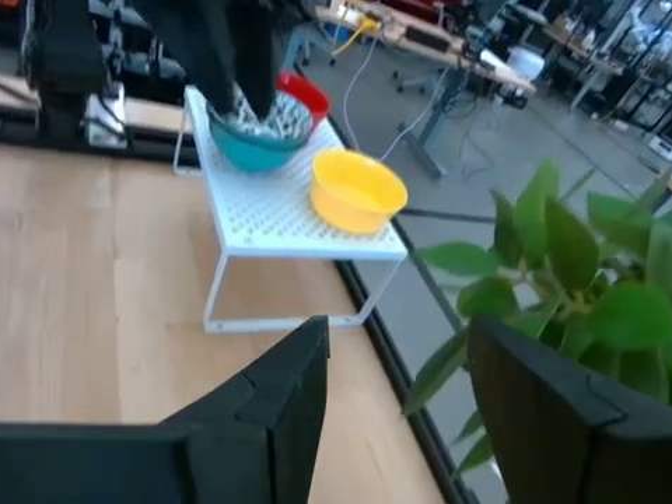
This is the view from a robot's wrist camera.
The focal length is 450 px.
> The white perforated metal rack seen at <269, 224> within 20 inches of the fingers' ends?
[A] Yes [B] No
[A] Yes
> If the hand keeps moving straight where it points, how far until the fingertips are level with the bowl seen at <256, 151>?
[A] 8.7 inches [B] 16.0 inches
[B] 16.0 inches
> For the next grasp on the bowl seen at <256, 151>, shift left or shift right?
[A] left [B] right
[A] left
